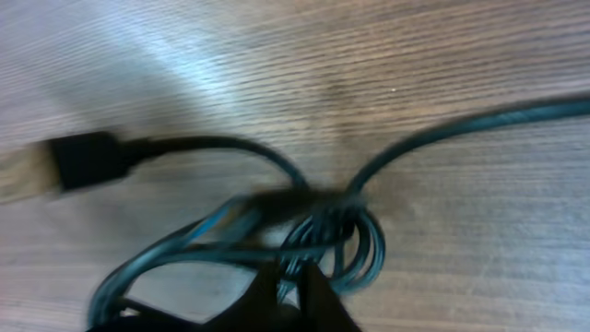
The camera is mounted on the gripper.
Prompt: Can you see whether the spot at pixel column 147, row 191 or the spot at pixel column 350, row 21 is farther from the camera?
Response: the spot at pixel column 147, row 191

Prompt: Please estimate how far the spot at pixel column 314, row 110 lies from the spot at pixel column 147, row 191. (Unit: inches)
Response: 5.1 inches

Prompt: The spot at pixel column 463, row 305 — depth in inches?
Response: 6.6 inches

